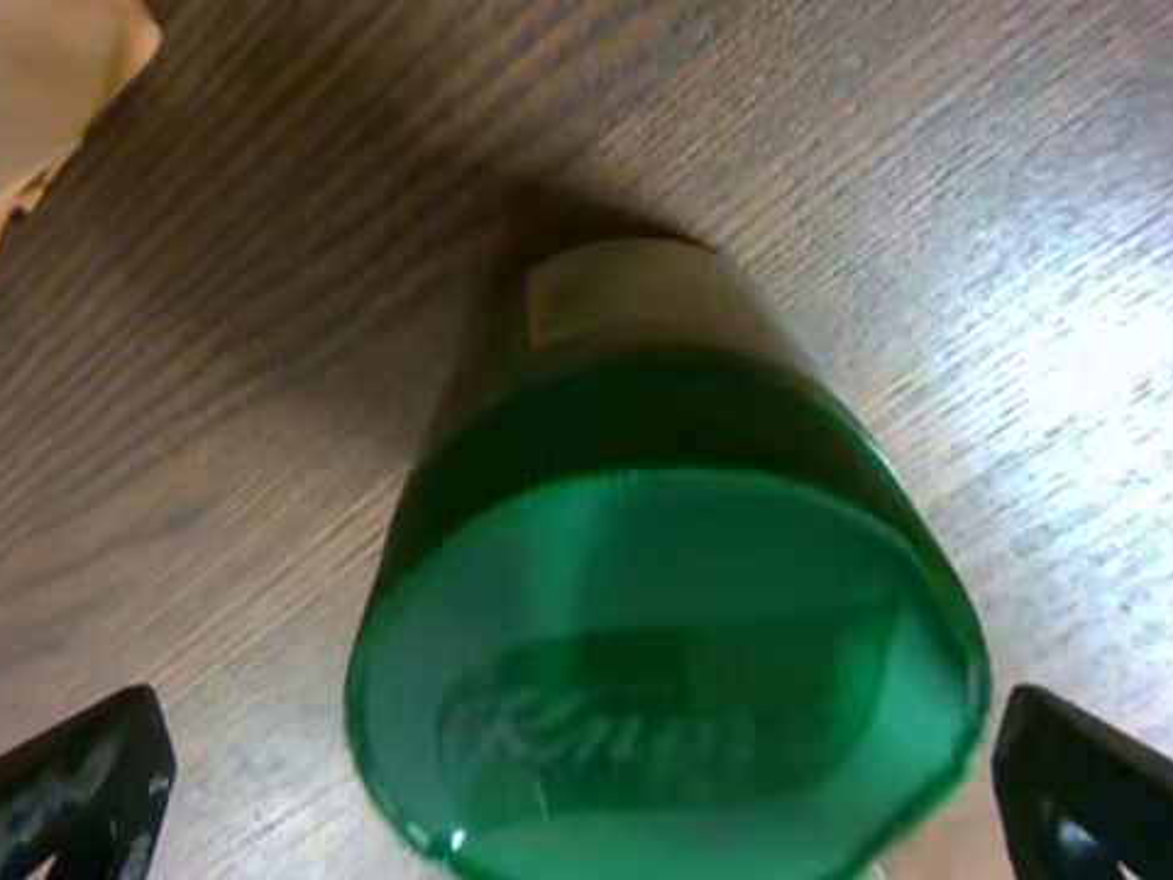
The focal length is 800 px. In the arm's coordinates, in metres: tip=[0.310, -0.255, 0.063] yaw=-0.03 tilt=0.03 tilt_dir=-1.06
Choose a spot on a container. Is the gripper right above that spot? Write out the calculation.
Container: at (673, 663)
Where the gripper would land: (589, 728)
Error right in the image ≈ 0.007 m
Error up in the image ≈ 0.019 m
Image right, in the arm's axes = (cos(yaw), sin(yaw)) = (cos(-0.03), sin(-0.03)) = (1.000, -0.030)
Image up, in the arm's axes = (-sin(yaw), cos(yaw)) = (0.030, 1.000)
Move = error right * image right + error up * image up = 0.007 * (1.000, -0.030) + 0.019 * (0.030, 1.000) = (0.008, 0.019) m
New position = tip + move = (0.310, -0.255) + (0.008, 0.019) = (0.318, -0.236) m
Length of the move = sqrt(0.008^2 + 0.019^2) = 0.021 m
Lined up (within 0.02 m)? 0.021 >= 0.02, so no
